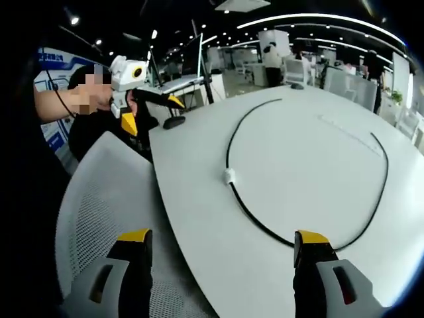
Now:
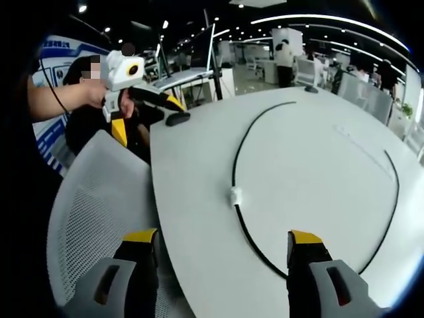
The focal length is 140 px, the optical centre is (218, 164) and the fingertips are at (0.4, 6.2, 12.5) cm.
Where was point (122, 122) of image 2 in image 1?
[131, 116]
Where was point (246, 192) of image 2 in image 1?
[239, 174]
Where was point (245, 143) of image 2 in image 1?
[236, 135]
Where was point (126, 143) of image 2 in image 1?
[136, 133]
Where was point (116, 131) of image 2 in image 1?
[127, 123]
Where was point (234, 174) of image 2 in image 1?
[227, 160]
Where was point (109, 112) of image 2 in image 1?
[118, 108]
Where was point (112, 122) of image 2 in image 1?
[122, 116]
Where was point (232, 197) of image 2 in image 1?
[227, 177]
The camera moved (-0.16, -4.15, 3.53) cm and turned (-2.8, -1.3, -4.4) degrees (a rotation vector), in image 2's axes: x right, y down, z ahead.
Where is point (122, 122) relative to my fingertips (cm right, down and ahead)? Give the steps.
Match in image 1: (131, 116)
Lens distortion: too large to triangulate
Depth ≈ 17.3 cm
Right of the camera ≈ -14.9 cm
Down from the camera ≈ -6.5 cm
From the fingertips = (right, down, depth) - fingertips = (-14.9, -6.5, 17.3) - (0.4, 6.2, 12.5) = (-15.3, -12.7, 4.8) cm
Would the fingertips close on that exact spot? no
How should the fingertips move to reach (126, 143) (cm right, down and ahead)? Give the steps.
Match in image 1: (136, 133)
Lens distortion: too large to triangulate
Depth ≈ 17.2 cm
Right of the camera ≈ -13.5 cm
Down from the camera ≈ -3.2 cm
From the fingertips = (right, down, depth) - fingertips = (-13.5, -3.2, 17.2) - (0.4, 6.2, 12.5) = (-13.9, -9.4, 4.7) cm
Would the fingertips close on that exact spot? no
